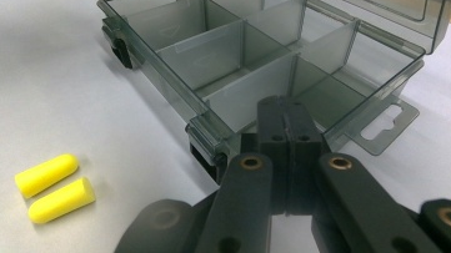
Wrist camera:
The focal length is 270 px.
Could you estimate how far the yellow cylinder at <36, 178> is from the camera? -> 12.7 cm
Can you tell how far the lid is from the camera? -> 15.3 cm
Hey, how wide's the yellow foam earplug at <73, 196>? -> 1.1 cm
